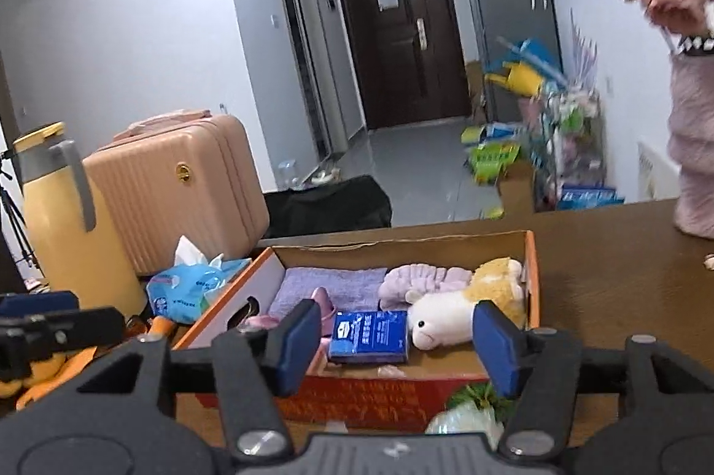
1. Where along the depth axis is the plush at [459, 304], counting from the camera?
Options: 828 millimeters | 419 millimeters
419 millimeters
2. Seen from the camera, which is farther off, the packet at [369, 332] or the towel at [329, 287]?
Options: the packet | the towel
the towel
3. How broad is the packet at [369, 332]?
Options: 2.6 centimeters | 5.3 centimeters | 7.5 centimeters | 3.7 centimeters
7.5 centimeters
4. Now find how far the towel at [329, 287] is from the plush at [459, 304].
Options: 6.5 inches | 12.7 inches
6.5 inches
